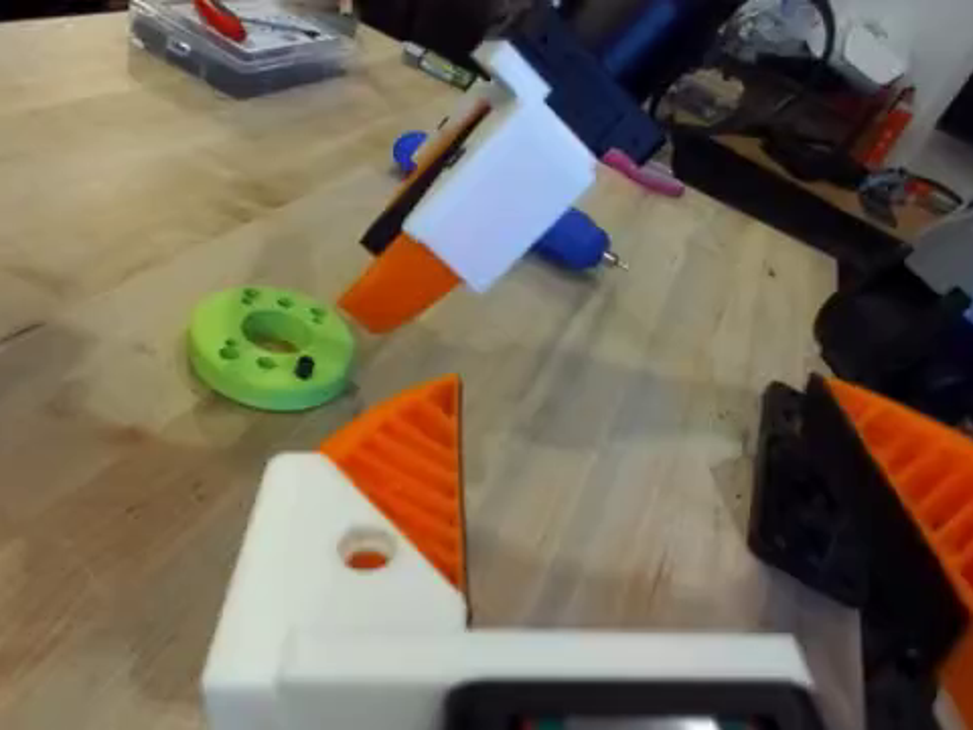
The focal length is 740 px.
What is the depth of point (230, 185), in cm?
54.2
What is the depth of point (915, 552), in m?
0.122
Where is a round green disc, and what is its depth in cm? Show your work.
Position in the image: (270, 341)
Edge pixels: (189, 349), (353, 349)
Span in the image = 353 - 189 = 164 px
Actual span ≈ 8.5 cm
Depth = focal length * actual span / span in the image = 740 * 8.5 / 164 = 38.4 cm
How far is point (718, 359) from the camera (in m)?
0.592
